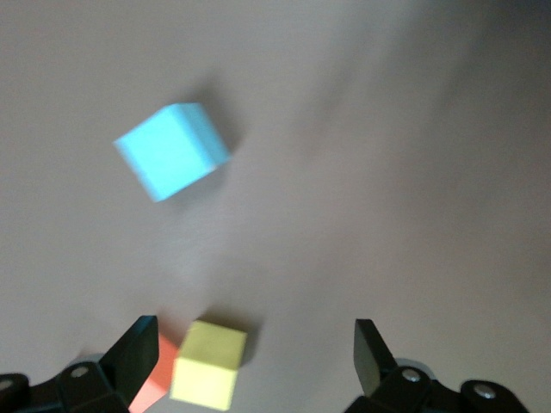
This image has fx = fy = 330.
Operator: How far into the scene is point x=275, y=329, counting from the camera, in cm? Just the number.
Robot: 39.2
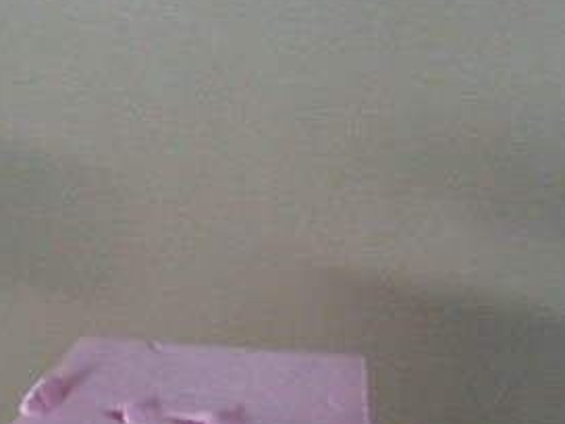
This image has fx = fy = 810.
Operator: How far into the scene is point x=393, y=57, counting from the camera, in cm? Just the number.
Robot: 32.6
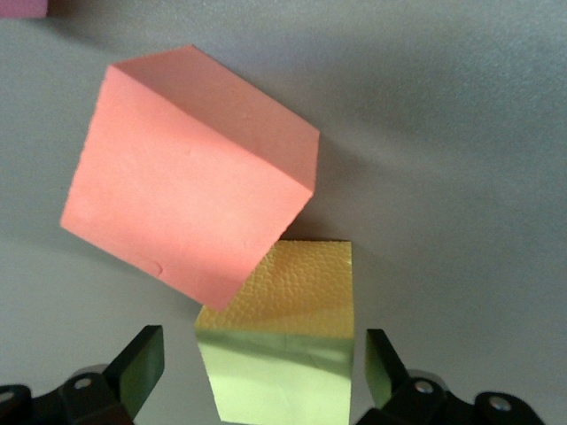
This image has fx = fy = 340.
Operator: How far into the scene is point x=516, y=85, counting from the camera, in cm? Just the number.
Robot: 12.8
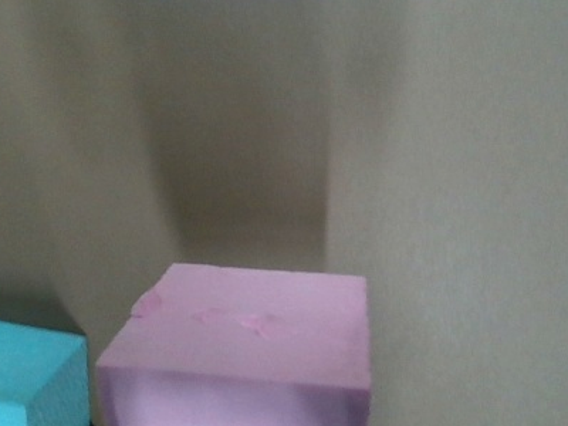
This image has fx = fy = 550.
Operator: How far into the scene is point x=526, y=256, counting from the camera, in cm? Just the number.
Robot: 23.3
